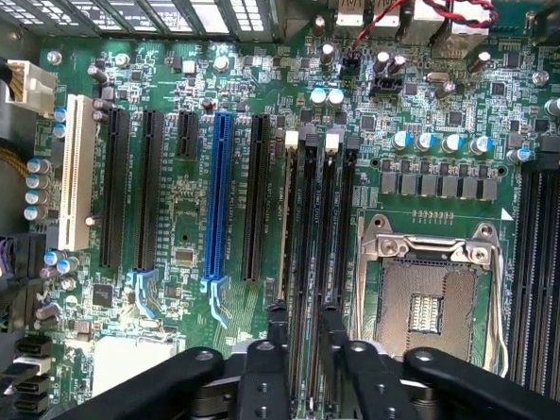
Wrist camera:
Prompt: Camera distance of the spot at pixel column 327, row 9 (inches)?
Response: 7.8 in, roughly.

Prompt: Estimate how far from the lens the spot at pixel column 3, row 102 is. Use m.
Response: It's 0.204 m away.

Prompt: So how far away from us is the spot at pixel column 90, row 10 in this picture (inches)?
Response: Approximately 7.4 in.

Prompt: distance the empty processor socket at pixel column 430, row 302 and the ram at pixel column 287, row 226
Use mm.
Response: 87 mm

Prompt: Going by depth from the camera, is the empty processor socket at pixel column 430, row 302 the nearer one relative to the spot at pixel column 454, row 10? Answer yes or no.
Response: no

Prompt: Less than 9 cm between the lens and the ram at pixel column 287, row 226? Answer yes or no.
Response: no

